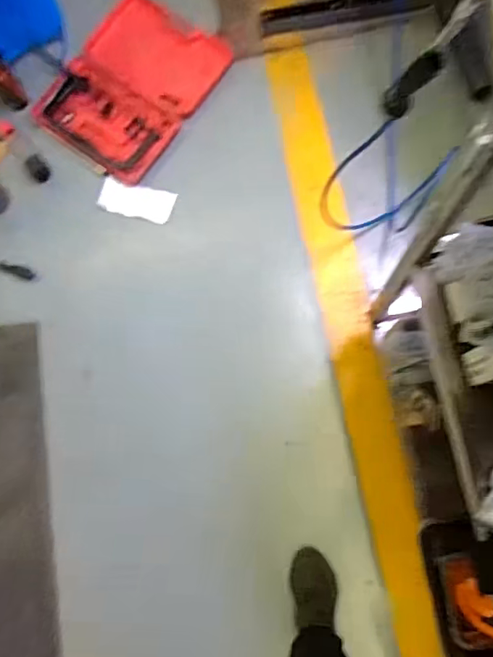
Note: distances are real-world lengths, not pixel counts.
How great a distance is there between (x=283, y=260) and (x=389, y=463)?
2.177ft

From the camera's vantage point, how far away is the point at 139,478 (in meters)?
1.354

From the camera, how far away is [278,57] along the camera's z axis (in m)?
1.637

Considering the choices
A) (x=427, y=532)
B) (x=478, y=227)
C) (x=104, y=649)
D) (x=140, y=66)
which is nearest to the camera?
(x=478, y=227)

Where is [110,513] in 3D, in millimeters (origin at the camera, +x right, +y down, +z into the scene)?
(-369, 501, 1329)

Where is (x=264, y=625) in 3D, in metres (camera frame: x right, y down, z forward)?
(0.048, 0.779, 1.252)

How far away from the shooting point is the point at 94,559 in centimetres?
130.2

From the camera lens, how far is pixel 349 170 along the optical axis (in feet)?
5.086

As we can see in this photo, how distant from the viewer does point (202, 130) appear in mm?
1614

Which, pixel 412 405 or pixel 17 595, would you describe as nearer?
pixel 412 405

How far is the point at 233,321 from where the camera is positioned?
1497 mm

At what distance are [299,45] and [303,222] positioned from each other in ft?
1.759

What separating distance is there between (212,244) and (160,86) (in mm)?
562

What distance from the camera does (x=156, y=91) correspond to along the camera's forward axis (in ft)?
5.731

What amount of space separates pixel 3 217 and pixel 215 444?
954 mm

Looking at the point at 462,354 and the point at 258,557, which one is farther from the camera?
the point at 258,557

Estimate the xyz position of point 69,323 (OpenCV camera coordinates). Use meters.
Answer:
(-0.506, -0.009, 1.476)

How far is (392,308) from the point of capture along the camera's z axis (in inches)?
50.38

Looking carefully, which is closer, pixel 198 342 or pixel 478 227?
pixel 478 227

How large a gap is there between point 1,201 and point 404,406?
4.388ft

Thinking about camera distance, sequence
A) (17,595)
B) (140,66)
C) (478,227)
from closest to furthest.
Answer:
(478,227) < (17,595) < (140,66)

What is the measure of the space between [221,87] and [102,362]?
911mm

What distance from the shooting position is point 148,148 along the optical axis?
1.615 m
